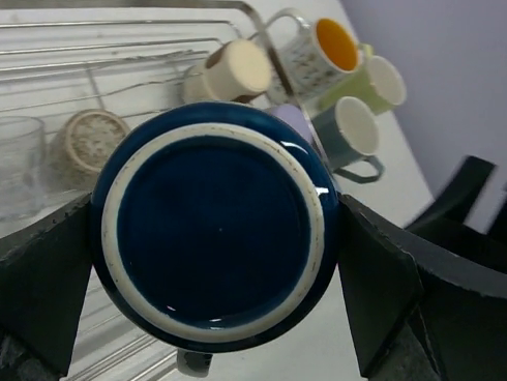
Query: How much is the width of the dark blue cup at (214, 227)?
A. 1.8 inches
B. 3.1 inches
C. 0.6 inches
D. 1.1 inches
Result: B. 3.1 inches
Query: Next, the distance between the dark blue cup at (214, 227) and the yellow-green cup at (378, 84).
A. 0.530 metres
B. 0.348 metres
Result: A. 0.530 metres
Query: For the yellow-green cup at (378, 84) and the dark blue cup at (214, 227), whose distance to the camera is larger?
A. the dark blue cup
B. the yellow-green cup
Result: B. the yellow-green cup
